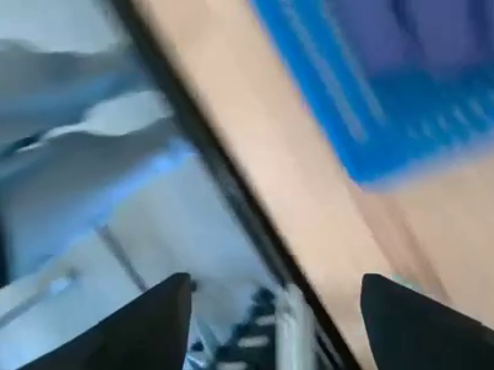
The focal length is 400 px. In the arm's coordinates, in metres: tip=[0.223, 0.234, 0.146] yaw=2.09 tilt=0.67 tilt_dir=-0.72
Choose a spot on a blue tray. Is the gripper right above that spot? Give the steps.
Blue tray: at (401, 118)
Where the gripper would land: (402, 163)
Offset right in the picture ~ -0.011 m
Offset up in the picture ~ 0.013 m
Picture right, in the arm's axes = (cos(yaw), sin(yaw)) = (cos(2.09), sin(2.09)) = (-0.496, 0.868)
Picture up, in the arm's axes = (-sin(yaw), cos(yaw)) = (-0.868, -0.496)
Move = offset right * picture right + offset up * picture up = -0.011 * (-0.496, 0.868) + 0.013 * (-0.868, -0.496) = (-0.006, -0.016) m
Goal = tip + move = (0.223, 0.234) + (-0.006, -0.016) = (0.217, 0.218) m
Distance to move = sqrt((-0.006)**2 + (-0.016)**2) = 0.017 m
Lined up (within 0.02 m)? 0.017 < 0.02, so yes
